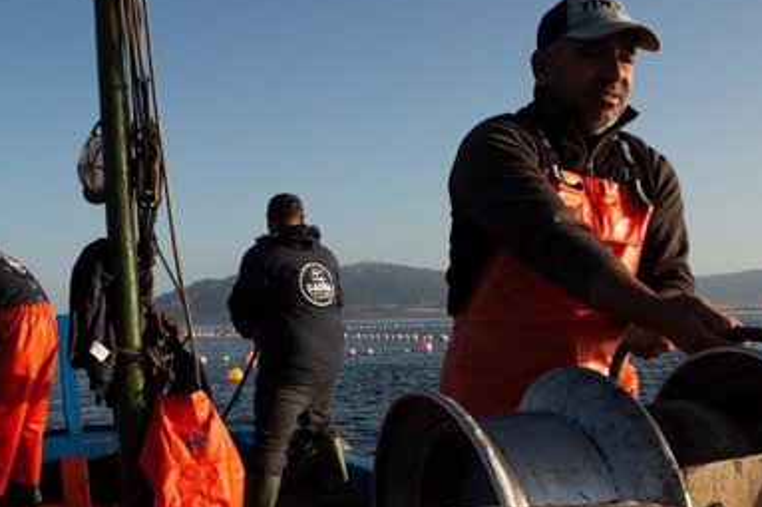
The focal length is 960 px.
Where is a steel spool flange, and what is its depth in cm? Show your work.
Location: (526, 452)
Edge pixels: (375, 456), (665, 444)
Apparent span = sqrt((665 - 375)**2 + (456 - 444)**2) = 290 px
Actual span ~ 48.3 cm
Depth = focal length * actual span / apparent span = 960 * 48.3 / 290 = 159.9 cm
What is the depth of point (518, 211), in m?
1.846
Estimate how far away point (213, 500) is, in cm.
362.7
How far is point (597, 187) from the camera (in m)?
2.110
